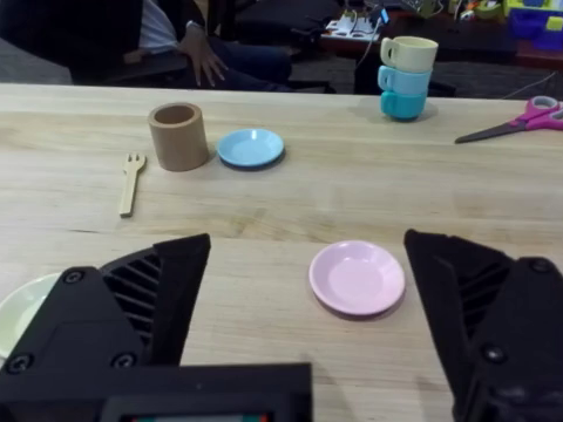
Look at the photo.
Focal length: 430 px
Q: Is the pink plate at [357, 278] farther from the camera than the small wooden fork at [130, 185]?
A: no
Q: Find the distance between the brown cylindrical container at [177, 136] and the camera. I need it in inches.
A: 18.4 in from the camera.
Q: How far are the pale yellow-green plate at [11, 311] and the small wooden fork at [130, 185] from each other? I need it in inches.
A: Roughly 6.8 in.
